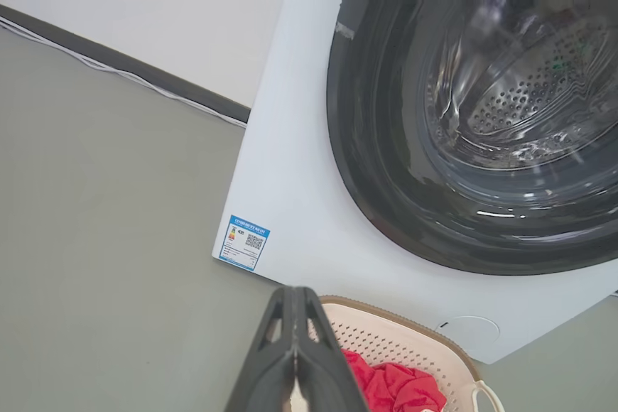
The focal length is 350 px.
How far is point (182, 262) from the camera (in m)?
0.635
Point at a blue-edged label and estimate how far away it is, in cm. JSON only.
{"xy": [246, 235], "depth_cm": 58.6}
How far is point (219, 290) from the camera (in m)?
0.621
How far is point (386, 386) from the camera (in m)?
0.528
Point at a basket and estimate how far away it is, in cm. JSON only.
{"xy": [375, 332], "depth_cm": 55.4}
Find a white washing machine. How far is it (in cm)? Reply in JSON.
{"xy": [498, 148], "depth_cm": 44.4}
